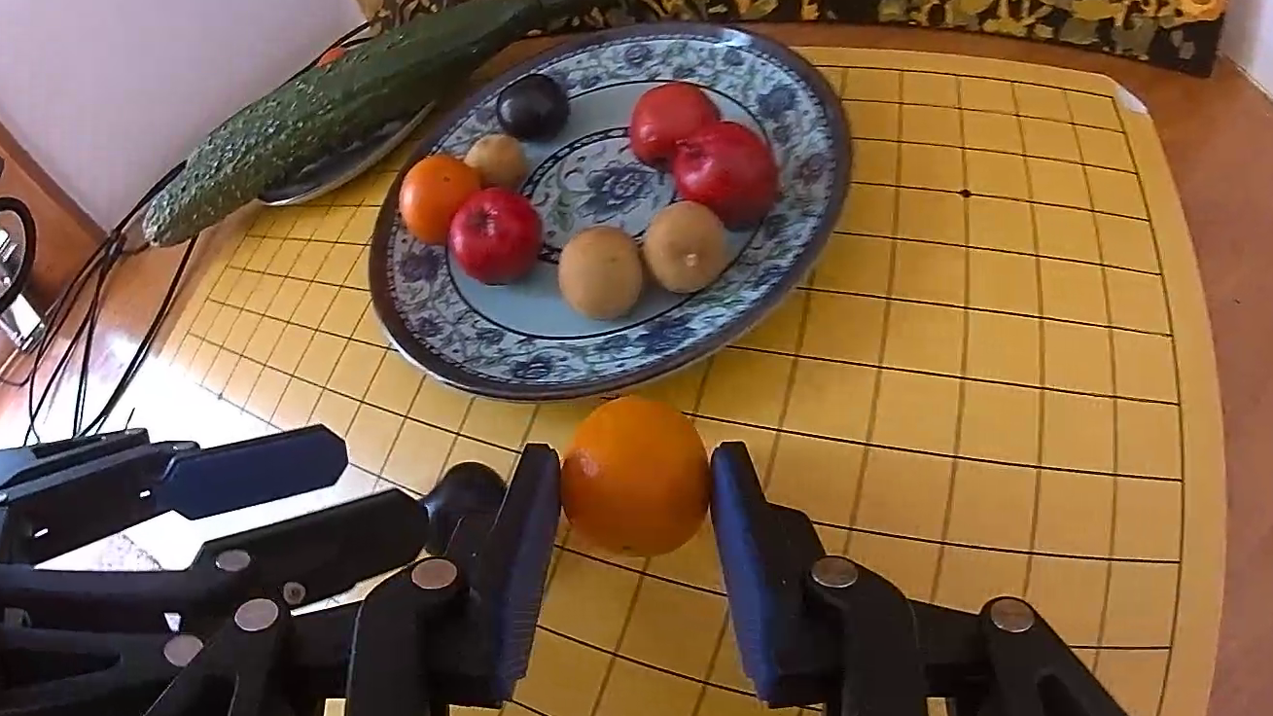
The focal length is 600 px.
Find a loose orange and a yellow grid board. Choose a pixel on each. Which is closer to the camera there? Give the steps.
Loose orange: at (634, 476), depth ≈ 11.2 cm
Yellow grid board: at (978, 335), depth ≈ 14.7 cm
Compare the depths: 11.2 < 14.7
Closer to the camera: loose orange
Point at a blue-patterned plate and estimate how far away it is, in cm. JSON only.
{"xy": [762, 272], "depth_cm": 16.5}
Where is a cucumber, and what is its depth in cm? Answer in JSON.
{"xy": [364, 110], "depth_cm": 24.4}
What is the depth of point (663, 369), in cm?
14.7
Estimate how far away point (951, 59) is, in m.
0.209
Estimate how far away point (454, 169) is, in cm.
19.5
